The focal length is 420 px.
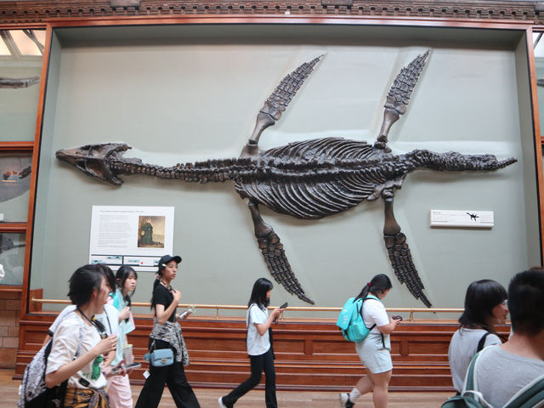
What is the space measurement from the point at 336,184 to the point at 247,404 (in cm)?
293

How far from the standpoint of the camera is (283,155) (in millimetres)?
5836

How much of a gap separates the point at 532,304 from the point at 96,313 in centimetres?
200

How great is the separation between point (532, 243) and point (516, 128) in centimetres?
164

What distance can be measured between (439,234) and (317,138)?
6.96 feet

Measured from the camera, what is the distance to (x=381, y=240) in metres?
5.78

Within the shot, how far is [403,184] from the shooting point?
19.2 feet

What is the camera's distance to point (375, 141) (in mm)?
5941

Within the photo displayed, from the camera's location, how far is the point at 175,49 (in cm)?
624

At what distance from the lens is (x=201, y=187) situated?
19.6ft

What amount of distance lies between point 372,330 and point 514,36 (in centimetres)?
509

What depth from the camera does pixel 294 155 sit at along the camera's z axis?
19.1 ft

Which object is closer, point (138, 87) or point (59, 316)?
point (59, 316)

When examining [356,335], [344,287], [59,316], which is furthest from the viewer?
[344,287]

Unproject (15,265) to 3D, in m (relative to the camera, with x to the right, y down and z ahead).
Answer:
(-3.58, 0.86, 5.91)

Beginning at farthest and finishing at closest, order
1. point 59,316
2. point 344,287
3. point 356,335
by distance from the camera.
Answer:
point 344,287, point 356,335, point 59,316

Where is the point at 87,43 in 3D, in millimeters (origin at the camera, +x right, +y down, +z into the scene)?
(-2767, -2398, 6332)

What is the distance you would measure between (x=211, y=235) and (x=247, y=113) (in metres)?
1.81

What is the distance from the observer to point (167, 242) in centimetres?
584

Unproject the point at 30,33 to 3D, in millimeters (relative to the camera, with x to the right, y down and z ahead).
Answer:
(-3597, -2535, 6293)

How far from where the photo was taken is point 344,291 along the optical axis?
5707mm

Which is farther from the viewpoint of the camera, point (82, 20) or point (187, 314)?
point (82, 20)

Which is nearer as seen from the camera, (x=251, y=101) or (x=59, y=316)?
(x=59, y=316)
